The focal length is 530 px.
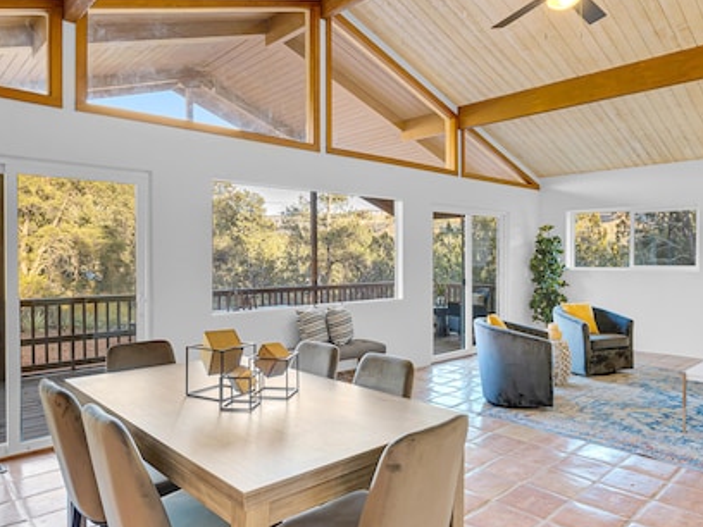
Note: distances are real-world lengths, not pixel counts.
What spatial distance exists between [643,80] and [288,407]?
492 centimetres

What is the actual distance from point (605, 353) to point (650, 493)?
292 cm

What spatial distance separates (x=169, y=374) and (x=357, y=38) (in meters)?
4.41

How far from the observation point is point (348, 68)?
5791 millimetres

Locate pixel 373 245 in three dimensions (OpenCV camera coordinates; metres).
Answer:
(0.26, -0.20, 6.01)

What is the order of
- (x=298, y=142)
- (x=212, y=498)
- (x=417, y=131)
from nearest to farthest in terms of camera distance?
1. (x=212, y=498)
2. (x=298, y=142)
3. (x=417, y=131)

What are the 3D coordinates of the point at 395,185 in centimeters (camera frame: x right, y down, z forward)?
(50, -87, 597)

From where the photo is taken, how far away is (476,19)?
16.9ft

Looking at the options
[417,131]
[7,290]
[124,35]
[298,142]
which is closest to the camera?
[7,290]

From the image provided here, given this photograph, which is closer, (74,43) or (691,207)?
(74,43)

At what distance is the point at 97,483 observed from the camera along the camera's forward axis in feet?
5.89

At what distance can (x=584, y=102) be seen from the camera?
5530 millimetres

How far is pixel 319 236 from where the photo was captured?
561cm

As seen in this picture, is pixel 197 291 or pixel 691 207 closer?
pixel 197 291

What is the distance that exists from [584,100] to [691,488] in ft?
13.1

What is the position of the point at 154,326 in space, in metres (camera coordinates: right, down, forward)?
(-1.53, 0.49, 4.26)

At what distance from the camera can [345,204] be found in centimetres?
575

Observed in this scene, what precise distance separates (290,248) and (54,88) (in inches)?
93.0

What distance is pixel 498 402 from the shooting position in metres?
4.55

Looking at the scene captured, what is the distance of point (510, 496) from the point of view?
2.86 m

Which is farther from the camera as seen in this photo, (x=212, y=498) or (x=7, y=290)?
(x=7, y=290)

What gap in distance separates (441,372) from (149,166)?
3.68 metres

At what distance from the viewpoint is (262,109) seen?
5048 millimetres
